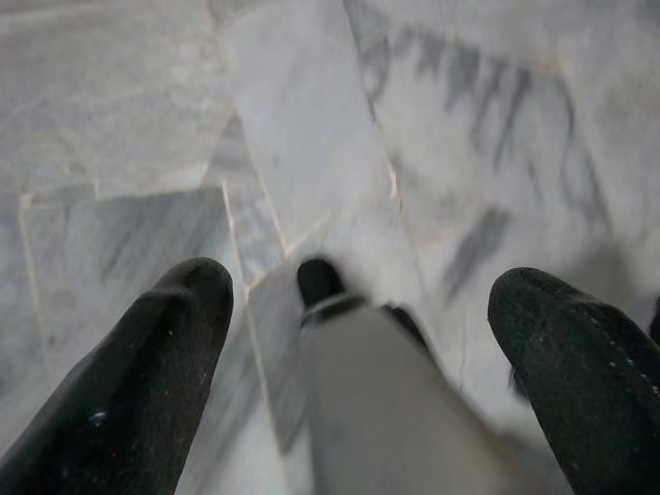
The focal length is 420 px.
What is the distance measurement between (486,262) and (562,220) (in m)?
0.15

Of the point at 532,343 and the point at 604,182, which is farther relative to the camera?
the point at 604,182

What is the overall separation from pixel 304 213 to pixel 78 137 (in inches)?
14.97

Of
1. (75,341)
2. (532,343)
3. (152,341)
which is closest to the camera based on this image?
(152,341)

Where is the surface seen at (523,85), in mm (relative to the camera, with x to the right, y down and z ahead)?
(312, -270, 689)

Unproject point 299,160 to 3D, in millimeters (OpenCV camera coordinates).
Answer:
(-56, -140, 668)

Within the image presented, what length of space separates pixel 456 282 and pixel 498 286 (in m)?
0.59

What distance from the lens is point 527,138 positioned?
2.249 feet

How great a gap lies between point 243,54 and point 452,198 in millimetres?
410

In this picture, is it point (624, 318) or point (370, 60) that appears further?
point (370, 60)

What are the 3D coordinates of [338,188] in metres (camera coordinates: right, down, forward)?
(0.006, -0.095, 0.669)

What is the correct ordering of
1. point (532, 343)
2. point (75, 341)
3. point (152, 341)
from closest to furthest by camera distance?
point (152, 341)
point (532, 343)
point (75, 341)

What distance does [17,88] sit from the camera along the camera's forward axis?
0.66 meters

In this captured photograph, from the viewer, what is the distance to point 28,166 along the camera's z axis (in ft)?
2.16

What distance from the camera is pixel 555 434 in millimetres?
80

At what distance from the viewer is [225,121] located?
0.67 meters

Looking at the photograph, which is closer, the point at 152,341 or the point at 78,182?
the point at 152,341

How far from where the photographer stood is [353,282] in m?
0.66

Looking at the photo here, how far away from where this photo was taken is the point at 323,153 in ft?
2.20

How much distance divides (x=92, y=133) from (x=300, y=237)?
1.221 ft

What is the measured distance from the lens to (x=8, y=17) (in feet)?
2.18

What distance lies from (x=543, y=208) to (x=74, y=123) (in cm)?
76.9

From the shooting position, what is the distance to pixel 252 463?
64.3 cm
